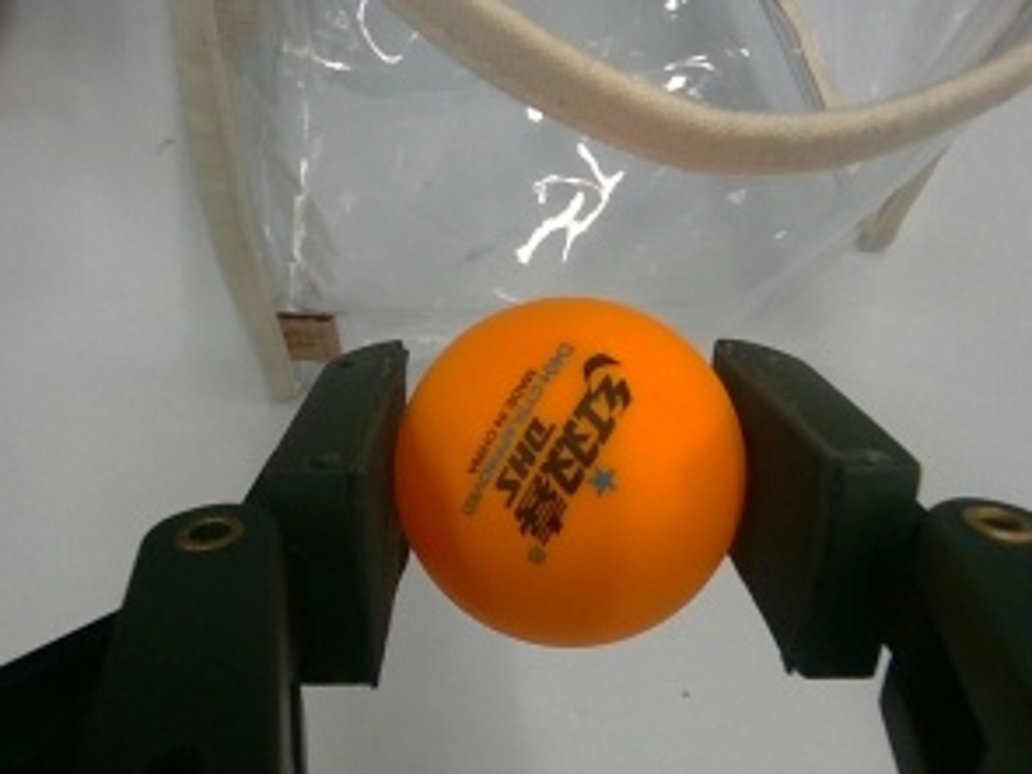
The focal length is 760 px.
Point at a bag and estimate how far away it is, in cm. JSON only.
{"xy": [467, 155], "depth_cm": 31.0}
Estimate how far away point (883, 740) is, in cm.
25.6
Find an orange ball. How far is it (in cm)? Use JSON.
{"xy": [571, 446], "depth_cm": 8.4}
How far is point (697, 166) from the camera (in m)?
0.087
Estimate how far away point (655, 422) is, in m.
0.086
